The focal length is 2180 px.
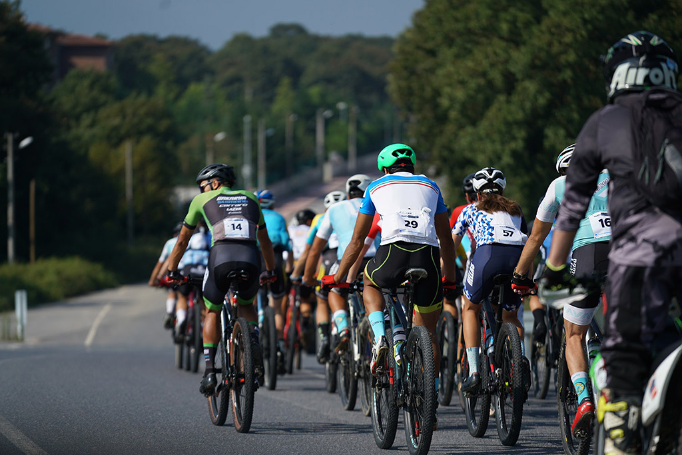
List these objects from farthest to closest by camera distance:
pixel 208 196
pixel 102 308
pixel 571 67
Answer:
pixel 102 308 > pixel 571 67 > pixel 208 196

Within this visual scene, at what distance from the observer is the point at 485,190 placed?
16.7 metres

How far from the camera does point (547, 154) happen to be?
2544 inches

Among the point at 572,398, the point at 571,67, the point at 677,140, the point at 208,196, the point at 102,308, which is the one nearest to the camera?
the point at 677,140

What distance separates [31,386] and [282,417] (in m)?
4.86

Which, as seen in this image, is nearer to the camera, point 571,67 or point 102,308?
point 571,67

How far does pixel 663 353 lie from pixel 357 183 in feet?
38.7

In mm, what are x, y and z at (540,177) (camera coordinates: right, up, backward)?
(6032, 1510, -65937)

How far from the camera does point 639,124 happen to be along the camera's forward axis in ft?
29.7

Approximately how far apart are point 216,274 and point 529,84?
46.9 m

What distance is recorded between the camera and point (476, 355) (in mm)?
15781

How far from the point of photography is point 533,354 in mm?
21109

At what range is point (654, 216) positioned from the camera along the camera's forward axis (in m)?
8.87

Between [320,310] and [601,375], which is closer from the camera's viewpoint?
[601,375]

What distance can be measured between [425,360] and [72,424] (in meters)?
4.29

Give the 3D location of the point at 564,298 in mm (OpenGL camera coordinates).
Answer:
(964, -307, -9406)

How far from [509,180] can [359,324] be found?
49069mm

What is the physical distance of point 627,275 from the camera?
883 centimetres

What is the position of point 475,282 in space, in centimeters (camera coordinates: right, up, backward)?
(99, -40, -1597)

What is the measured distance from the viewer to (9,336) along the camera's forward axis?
54.3 meters

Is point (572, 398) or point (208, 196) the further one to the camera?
point (208, 196)

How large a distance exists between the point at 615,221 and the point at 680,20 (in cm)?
3422

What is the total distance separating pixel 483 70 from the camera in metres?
69.3
